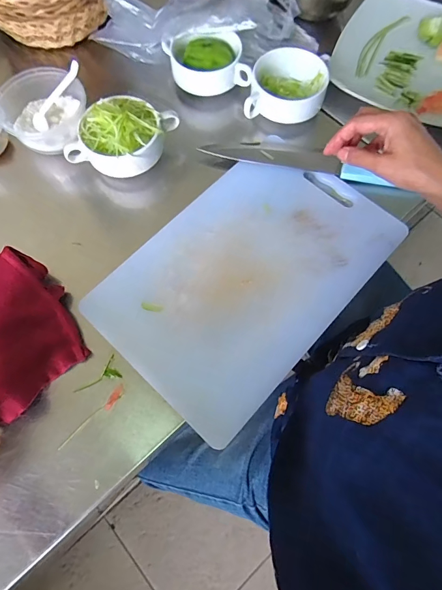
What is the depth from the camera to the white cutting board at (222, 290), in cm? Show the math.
Opposite edges: (336, 176), (152, 387)
Actual size parallel to the image plane ≈ 33.6 cm
Size in pixels = √((336 - 152)² + (387 - 176)²) = 280 px
Focal length ≈ 360 px
Depth = focal length × actual size / size in pixels = 360 × 33.6 / 280 = 43.2 cm
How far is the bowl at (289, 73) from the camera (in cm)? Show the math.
Opposite edges: (250, 83), (329, 83)
Actual size parallel to the image plane ≈ 10.9 cm
Size in pixels = 329 - 250 = 79 px
Depth = focal length × actual size / size in pixels = 360 × 10.9 / 79 = 49.7 cm
